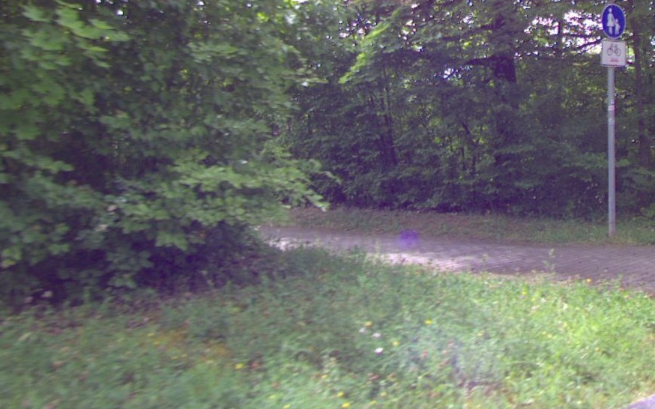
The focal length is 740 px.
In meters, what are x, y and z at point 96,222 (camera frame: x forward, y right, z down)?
(5.70, -1.70, 0.11)

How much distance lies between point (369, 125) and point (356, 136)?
0.34 metres

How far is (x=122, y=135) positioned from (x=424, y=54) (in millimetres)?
9215

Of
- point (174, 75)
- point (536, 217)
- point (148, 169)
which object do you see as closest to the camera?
point (148, 169)

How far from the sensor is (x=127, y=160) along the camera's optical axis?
20.1 feet

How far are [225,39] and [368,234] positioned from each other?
5.43 metres

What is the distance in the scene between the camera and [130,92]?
199 inches

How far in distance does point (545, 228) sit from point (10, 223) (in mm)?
7035

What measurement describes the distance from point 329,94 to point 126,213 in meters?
8.54

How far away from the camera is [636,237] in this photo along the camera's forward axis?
28.3 feet

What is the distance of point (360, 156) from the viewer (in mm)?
14220

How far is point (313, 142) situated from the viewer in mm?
13847

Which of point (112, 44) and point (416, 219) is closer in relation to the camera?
point (112, 44)

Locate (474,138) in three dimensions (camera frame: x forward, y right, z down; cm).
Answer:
(1152, 232, -100)

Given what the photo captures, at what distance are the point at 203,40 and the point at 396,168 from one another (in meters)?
9.00

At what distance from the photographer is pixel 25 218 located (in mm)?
4418

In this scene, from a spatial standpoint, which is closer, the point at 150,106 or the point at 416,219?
the point at 150,106

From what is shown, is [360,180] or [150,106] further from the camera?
[360,180]

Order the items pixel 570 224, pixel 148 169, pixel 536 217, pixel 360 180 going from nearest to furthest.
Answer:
1. pixel 148 169
2. pixel 570 224
3. pixel 536 217
4. pixel 360 180

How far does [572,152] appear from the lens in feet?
33.8

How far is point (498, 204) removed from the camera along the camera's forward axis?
12.0 m

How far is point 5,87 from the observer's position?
4.27 metres

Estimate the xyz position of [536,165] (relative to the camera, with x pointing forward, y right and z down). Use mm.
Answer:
(10518, 3005, -540)
